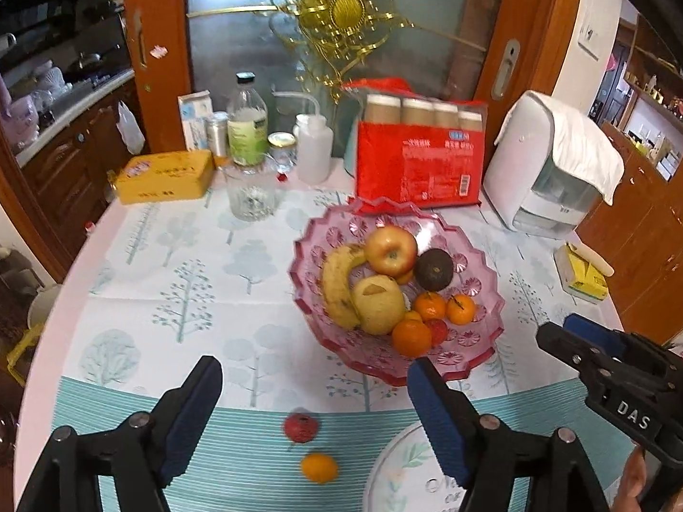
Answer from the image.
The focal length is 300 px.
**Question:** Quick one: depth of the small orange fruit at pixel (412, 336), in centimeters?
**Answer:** The small orange fruit at pixel (412, 336) sits about 30.3 cm away.

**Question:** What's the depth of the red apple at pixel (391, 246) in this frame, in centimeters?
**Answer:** It's about 33.2 cm away.

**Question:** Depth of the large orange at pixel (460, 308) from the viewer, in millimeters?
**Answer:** 327 mm from the camera.

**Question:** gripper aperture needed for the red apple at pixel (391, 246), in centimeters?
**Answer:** Around 6.4 cm across.

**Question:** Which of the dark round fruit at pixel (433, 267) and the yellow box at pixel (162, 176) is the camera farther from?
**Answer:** My answer is the yellow box.

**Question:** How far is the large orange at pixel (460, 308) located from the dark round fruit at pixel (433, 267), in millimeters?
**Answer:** ~61 mm

